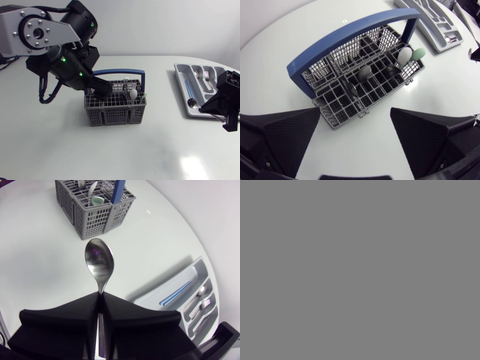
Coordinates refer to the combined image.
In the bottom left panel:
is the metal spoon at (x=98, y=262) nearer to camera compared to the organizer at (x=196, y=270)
Yes.
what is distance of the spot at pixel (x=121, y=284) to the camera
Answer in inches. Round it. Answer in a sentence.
Relative to the camera, the spot at pixel (x=121, y=284) sits at a depth of 11 inches.
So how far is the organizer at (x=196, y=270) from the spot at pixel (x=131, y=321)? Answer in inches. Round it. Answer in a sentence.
As the crow flies, the organizer at (x=196, y=270) to the spot at pixel (x=131, y=321) is 19 inches.
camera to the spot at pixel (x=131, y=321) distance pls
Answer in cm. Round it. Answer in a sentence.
Along the camera's viewing axis, the spot at pixel (x=131, y=321) is 4 centimeters out.
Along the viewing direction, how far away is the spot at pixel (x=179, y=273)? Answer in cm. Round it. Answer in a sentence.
Along the camera's viewing axis, the spot at pixel (x=179, y=273) is 30 centimeters out.
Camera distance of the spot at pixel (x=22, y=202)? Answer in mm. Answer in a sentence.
The spot at pixel (x=22, y=202) appears at a camera distance of 260 millimeters.
